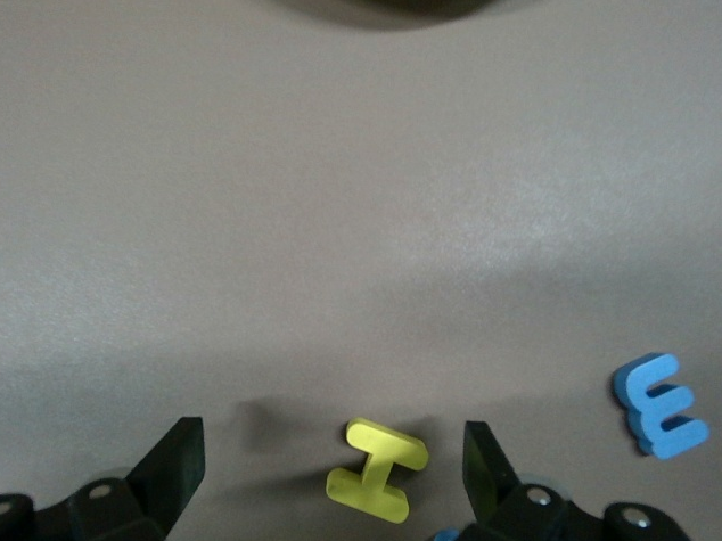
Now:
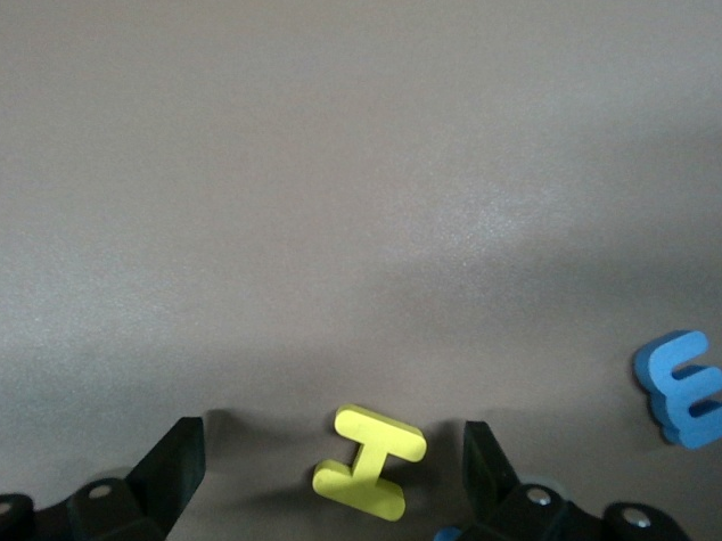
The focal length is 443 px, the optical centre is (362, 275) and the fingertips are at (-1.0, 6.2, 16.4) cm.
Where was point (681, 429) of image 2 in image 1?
[654, 442]
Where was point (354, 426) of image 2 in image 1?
[364, 438]
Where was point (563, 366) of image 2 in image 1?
[550, 384]
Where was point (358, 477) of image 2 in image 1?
[367, 484]
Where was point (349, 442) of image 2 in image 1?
[359, 451]
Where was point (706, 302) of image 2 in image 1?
[678, 328]
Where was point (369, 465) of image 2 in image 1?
[377, 473]
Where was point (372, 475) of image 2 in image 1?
[380, 482]
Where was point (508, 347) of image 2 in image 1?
[502, 368]
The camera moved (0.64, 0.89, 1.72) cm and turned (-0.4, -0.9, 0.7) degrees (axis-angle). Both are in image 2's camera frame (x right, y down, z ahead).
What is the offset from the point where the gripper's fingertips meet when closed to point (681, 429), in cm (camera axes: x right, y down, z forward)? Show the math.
Match in image 1: (654, 442)
Lens distortion: small
Corrected for the turn = (654, 442) rotated by (0.4, 0.9, -0.7) degrees = (665, 437)
Disparity in x = 665 - 681 = -16 px
Pixels from centre = 665 - 362 = 303 px
Depth = (focal length * move right - pixels from centre * move ahead) / disparity = (443 * 0.64 - 303 * 1.72) / (-16) = (283.52 - 521.16) / (-16) = -237.64 / (-16) = 14.9 cm
Right of the camera ≈ 10.9 cm
Down from the camera ≈ 5.2 cm
From the fingertips = (right, down, depth) - fingertips = (10.9, 5.2, 14.9) - (-1.0, 6.2, 16.4) = (11.9, -1.0, -1.5) cm
If I closed now, would that point be between the fingertips? no
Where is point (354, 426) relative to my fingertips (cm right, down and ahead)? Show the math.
Match in image 1: (364, 438)
Lens distortion: small
Corrected for the turn = (364, 438) rotated by (0.4, 0.9, -0.7) degrees = (373, 434)
Disparity in x = 373 - 354 = 19 px
Pixels from centre = 373 - 362 = 11 px
Depth = (focal length * move right - pixels from centre * move ahead) / disparity = (443 * 0.64 - 11 * 1.72) / 19 = (283.52 - 18.92) / 19 = 264.6 / 19 = 13.9 cm
Right of the camera = (x - centre x) * depth / focal length = (354 - 362) * 13.9 / 443 = -0.3 cm
Down from the camera = (y - centre y) * depth / focal length = (426 - 275) * 13.9 / 443 = 4.7 cm
From the fingertips = (right, down, depth) - fingertips = (-0.3, 4.7, 13.9) - (-1.0, 6.2, 16.4) = (0.7, -1.5, -2.5) cm
If I closed now, would that point be between the fingertips? maybe
